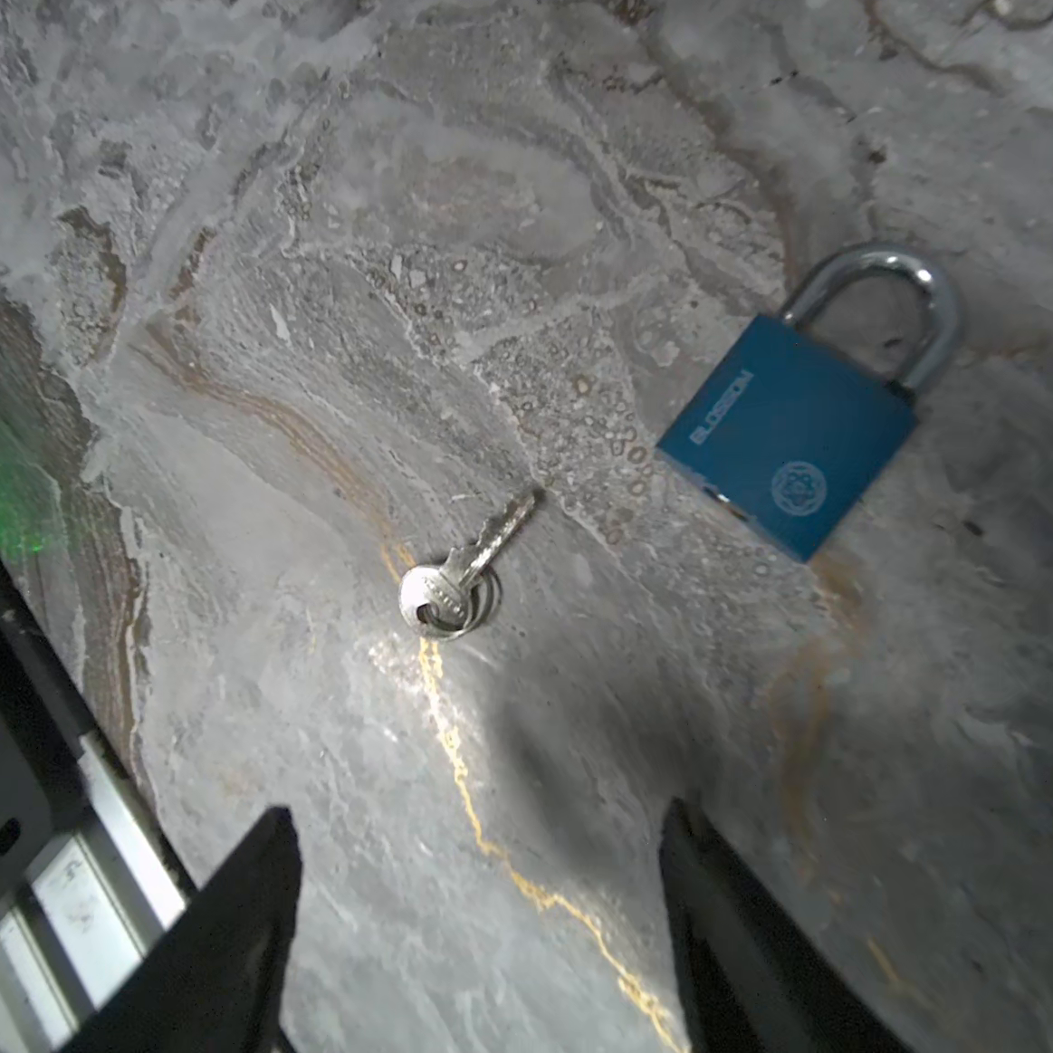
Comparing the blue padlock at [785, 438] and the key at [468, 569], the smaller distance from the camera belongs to the blue padlock.
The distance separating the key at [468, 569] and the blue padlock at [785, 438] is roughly 7.6 cm.
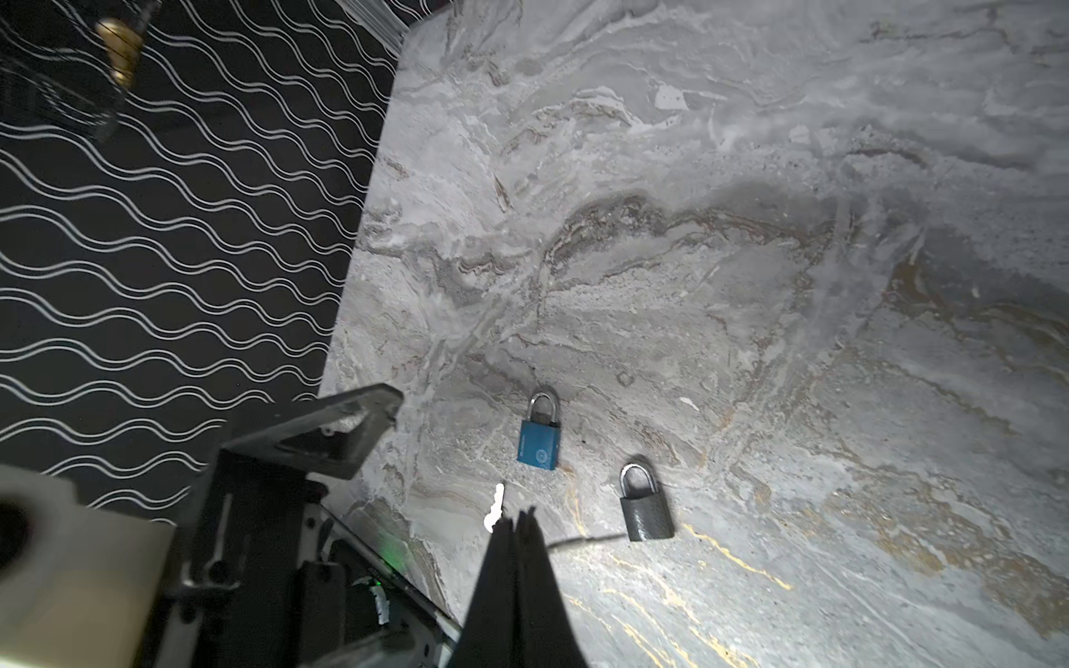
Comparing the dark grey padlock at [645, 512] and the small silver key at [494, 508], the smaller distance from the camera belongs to the dark grey padlock.
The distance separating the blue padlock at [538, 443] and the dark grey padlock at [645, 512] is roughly 9.9 cm.
